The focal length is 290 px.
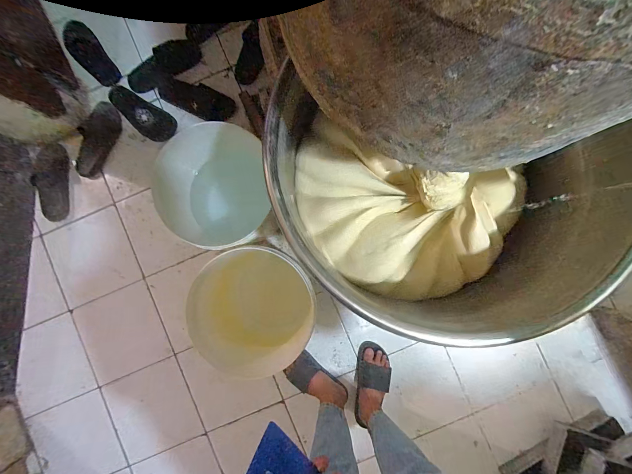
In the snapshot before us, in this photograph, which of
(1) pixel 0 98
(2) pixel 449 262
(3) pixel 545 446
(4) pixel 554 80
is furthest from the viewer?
(3) pixel 545 446

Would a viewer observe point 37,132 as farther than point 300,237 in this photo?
Yes

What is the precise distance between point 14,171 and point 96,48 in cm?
48.0

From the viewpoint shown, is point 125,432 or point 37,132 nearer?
point 37,132

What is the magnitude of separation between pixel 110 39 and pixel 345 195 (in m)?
1.039

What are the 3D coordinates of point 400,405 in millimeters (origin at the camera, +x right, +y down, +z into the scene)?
(299, 596, 1038)

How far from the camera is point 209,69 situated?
1019 mm

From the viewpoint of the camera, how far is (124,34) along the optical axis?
981 millimetres

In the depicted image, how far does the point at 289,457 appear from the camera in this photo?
14.49 inches

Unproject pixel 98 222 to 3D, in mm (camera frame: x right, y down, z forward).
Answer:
(-726, -50, 980)

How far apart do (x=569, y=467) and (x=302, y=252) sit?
1175 millimetres

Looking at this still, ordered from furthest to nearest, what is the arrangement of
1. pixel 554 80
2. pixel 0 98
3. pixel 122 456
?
pixel 122 456
pixel 0 98
pixel 554 80

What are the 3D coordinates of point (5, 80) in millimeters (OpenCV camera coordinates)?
(-803, -403, 760)

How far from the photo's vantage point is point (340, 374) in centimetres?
103.6

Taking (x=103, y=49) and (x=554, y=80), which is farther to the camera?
(x=103, y=49)

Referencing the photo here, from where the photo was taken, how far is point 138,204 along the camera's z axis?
100.3 centimetres

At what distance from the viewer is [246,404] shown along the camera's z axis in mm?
1038

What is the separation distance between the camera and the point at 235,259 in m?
0.851

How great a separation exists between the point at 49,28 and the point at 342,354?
1437 mm

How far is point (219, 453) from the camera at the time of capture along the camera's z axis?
103.5cm

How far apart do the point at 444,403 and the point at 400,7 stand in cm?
120.8

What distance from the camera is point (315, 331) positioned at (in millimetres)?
1031

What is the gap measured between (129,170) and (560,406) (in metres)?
1.701
